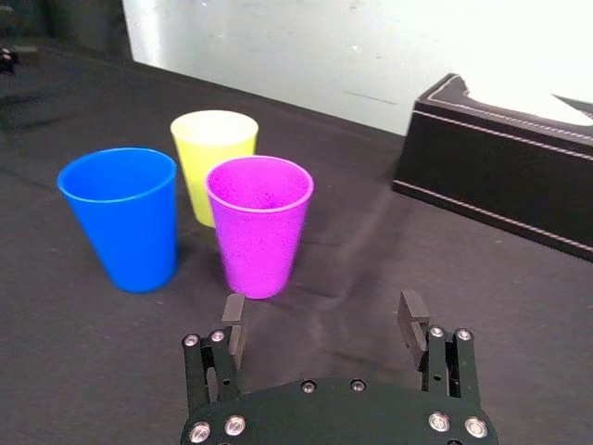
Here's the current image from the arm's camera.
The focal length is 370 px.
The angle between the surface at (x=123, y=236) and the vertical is 8°.
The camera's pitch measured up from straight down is 53°.
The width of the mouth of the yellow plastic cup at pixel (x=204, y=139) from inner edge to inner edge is 2.3 inches.
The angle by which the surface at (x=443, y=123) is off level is 90°.
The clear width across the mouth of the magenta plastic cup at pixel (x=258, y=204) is 2.4 inches.
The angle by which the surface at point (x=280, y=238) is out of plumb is 8°.
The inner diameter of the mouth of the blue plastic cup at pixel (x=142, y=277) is 2.4 inches.
